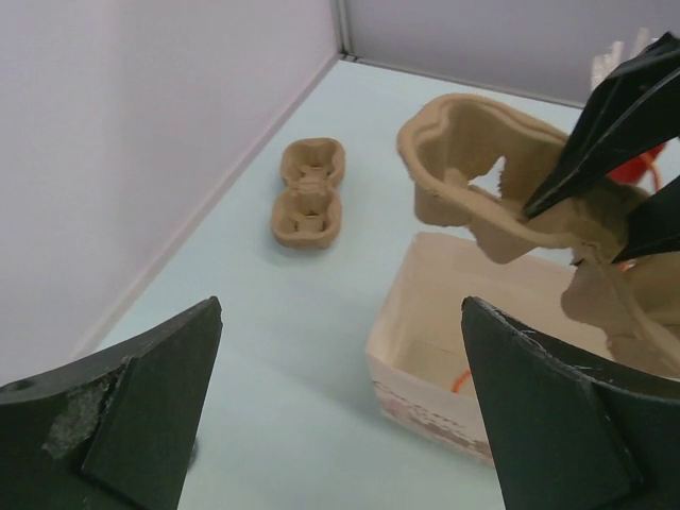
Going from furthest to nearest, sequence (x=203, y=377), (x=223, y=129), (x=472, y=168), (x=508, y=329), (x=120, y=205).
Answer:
(x=223, y=129) > (x=120, y=205) > (x=472, y=168) > (x=203, y=377) > (x=508, y=329)

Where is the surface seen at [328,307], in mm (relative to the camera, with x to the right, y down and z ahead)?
(-22, 72, 612)

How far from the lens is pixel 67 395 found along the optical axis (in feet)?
0.222

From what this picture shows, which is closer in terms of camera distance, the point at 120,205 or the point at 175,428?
the point at 175,428

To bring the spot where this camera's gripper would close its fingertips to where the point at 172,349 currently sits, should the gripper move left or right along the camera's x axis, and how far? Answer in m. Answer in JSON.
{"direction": "left", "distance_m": 0.043}

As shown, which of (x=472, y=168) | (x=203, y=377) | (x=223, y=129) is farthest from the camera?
(x=223, y=129)

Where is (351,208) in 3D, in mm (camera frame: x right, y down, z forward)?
(13, -84, 705)

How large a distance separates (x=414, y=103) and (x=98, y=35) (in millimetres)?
553

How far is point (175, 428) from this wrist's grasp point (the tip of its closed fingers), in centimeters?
6.5

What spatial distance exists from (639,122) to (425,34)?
82.4cm

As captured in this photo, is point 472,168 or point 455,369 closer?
point 472,168

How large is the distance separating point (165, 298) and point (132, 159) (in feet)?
0.709

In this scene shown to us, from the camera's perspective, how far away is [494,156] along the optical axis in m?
0.256

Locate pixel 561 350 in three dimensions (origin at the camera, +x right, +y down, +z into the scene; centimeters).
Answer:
(5.0, 2.1, 9.5)

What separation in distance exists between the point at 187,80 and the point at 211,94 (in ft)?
0.183

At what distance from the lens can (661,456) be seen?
5.8 cm

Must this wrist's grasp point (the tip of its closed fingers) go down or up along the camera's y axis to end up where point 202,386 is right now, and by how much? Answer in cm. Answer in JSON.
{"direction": "down", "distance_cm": 2.3}

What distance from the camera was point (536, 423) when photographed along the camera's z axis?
0.301 ft

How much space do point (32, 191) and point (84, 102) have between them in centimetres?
12.8

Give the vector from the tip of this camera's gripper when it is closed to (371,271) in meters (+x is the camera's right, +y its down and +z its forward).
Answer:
(0.044, 0.002, 0.486)

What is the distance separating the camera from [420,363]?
0.550m

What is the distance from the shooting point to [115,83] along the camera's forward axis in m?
0.546

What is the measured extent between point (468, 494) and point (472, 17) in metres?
0.820

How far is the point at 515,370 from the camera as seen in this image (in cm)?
10.2

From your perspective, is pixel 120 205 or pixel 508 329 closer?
pixel 508 329

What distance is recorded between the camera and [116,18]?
1.709 ft

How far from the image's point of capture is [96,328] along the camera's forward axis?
64.2cm
